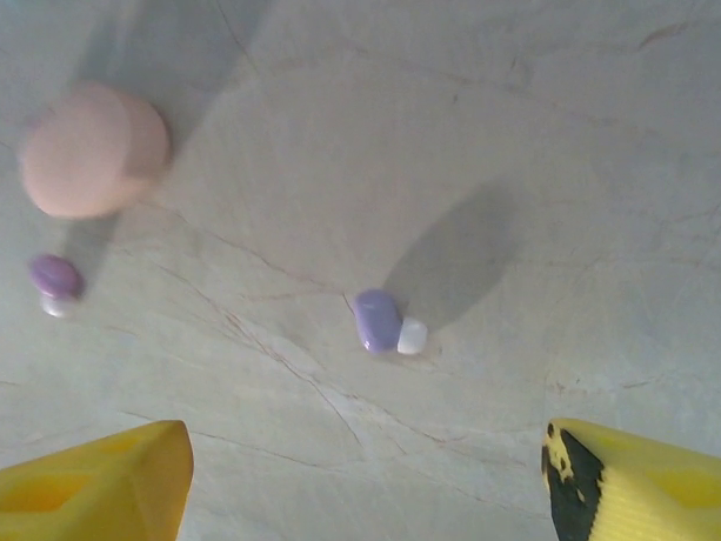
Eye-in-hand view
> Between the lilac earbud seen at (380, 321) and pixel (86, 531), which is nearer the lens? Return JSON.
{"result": "pixel (86, 531)"}
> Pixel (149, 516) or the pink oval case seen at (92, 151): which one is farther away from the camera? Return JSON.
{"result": "pink oval case seen at (92, 151)"}
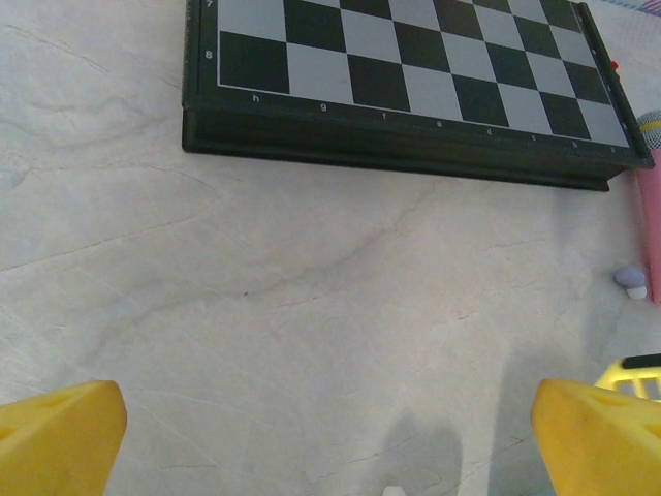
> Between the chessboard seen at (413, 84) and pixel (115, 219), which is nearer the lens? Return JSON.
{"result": "pixel (115, 219)"}
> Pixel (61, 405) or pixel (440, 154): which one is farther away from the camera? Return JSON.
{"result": "pixel (440, 154)"}
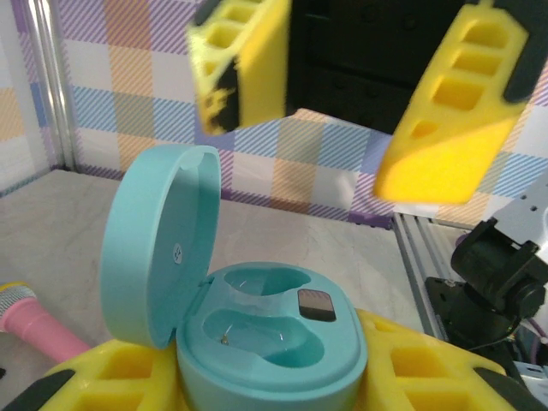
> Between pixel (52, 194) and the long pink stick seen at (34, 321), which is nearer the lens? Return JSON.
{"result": "long pink stick seen at (34, 321)"}
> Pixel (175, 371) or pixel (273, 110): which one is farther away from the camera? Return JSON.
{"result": "pixel (273, 110)"}
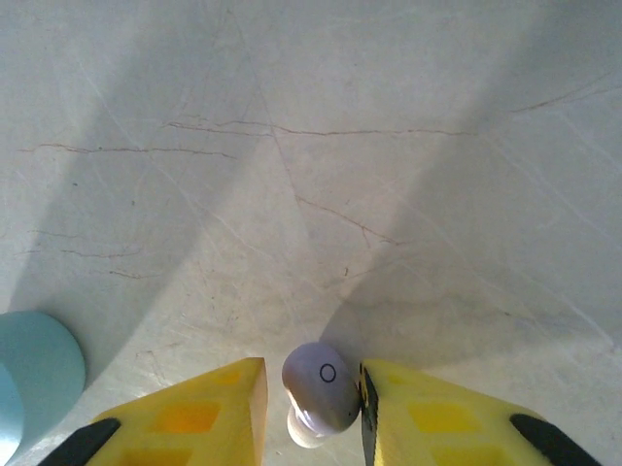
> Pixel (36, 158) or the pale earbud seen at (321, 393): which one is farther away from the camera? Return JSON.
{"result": "pixel (36, 158)"}
